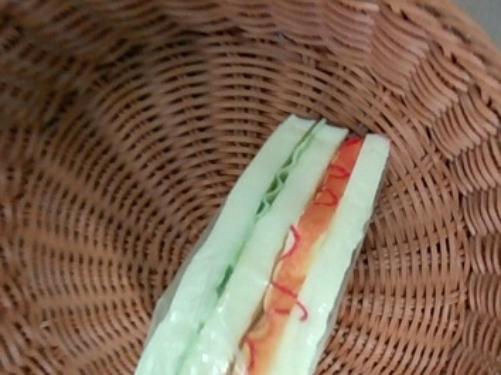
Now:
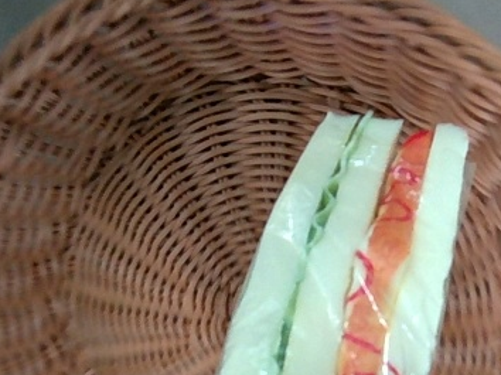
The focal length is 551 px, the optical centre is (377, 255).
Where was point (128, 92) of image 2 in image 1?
[95, 36]
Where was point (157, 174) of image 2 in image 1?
[124, 123]
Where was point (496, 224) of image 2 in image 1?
[458, 187]
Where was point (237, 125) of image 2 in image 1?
[209, 77]
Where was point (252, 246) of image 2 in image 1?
[222, 201]
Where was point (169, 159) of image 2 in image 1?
[136, 108]
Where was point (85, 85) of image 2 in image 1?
[51, 25]
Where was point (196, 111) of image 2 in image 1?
[166, 60]
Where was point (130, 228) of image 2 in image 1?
[93, 177]
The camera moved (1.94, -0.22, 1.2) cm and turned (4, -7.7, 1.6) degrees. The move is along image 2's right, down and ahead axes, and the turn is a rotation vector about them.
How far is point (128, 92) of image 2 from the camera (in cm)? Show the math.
Same point in image 1: (95, 36)
Lens distortion: small
Corrected for the turn = (95, 36) rotated by (-4, 7.7, -1.6) degrees = (183, 97)
Parallax in x = 183 − 128 = 55 px
Pixels from centre = 183 − 377 = -194 px
Depth = (focal length × move right − pixels from centre × move ahead) / parallax = (551 × 1.94 − (-194) × 1.2) / 55 = (1068.94 − (-232.8)) / 55 = 1301.74 / 55 = 23.7 cm
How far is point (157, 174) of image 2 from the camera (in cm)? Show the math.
Same point in image 1: (124, 123)
Lens distortion: small
Corrected for the turn = (124, 123) rotated by (-4, 7.7, -1.6) degrees = (209, 174)
Parallax in x = 209 − 157 = 52 px
Pixels from centre = 209 − 377 = -168 px
Depth = (focal length × move right − pixels from centre × move ahead) / parallax = (551 × 1.94 − (-168) × 1.2) / 52 = (1068.94 − (-201.6)) / 52 = 1270.54 / 52 = 24.4 cm
